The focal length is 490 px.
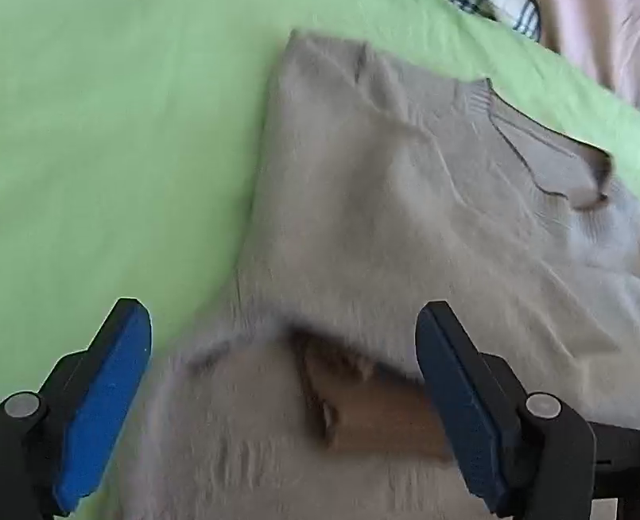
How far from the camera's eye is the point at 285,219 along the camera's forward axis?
208mm

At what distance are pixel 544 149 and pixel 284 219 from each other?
9.91 inches

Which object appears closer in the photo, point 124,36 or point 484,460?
point 484,460

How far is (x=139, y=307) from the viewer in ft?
0.354

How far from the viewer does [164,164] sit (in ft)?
0.698

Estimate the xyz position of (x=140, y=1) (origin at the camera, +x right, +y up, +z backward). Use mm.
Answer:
(-112, 158, -259)

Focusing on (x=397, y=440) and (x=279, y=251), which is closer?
(x=397, y=440)

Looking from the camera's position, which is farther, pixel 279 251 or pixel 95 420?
pixel 279 251

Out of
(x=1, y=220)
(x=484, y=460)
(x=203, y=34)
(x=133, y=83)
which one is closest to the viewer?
(x=484, y=460)

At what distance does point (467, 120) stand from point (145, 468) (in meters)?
0.288

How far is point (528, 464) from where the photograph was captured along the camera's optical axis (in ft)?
0.232

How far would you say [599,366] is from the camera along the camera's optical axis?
0.702ft

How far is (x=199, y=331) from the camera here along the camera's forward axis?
6.74 inches

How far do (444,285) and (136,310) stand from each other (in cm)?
14.5

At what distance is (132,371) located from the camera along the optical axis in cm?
10.0

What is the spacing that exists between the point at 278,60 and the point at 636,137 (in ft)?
1.399

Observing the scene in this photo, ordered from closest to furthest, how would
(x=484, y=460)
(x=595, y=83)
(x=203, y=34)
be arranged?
(x=484, y=460) < (x=203, y=34) < (x=595, y=83)

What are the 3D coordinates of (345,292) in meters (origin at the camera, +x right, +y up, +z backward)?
(0.010, -0.013, -0.197)

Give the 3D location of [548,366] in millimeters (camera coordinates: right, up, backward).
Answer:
(102, -50, -200)

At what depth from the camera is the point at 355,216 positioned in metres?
0.223

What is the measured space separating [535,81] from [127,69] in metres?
0.367

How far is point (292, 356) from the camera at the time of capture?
0.184m
